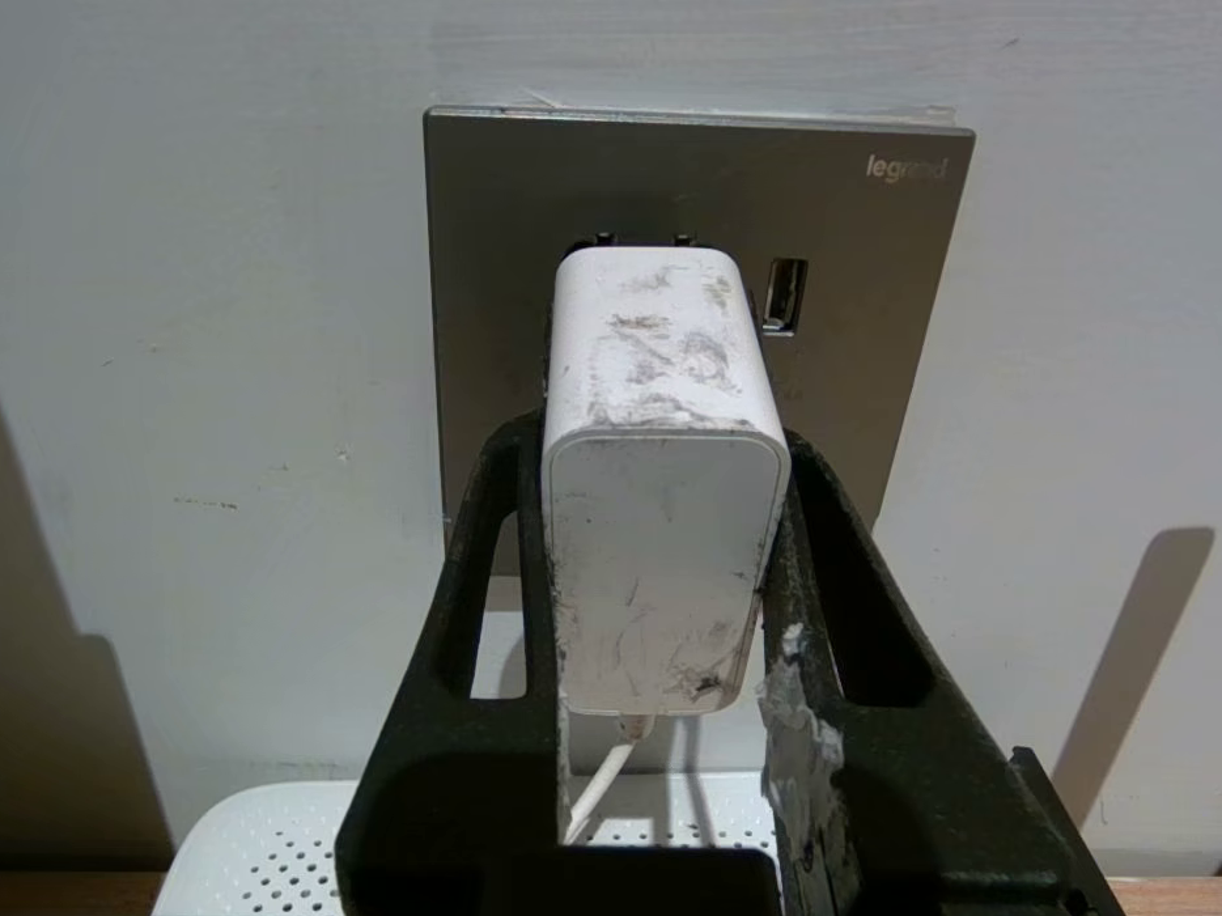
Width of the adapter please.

About 30 mm.

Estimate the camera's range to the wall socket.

About 141 mm.

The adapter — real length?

About 71 mm.

